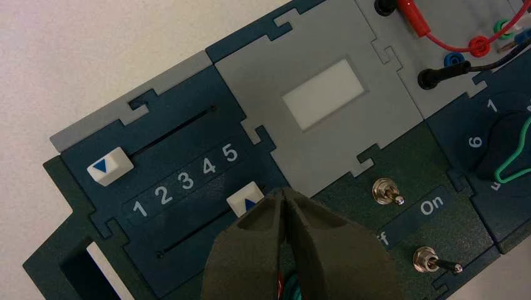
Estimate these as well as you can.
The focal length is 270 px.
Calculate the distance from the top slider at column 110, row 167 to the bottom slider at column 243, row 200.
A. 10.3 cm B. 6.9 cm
B.
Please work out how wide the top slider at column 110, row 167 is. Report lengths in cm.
1.3 cm
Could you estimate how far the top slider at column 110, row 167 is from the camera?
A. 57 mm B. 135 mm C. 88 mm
B.
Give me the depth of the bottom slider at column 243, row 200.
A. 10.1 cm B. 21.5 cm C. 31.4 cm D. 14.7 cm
D.
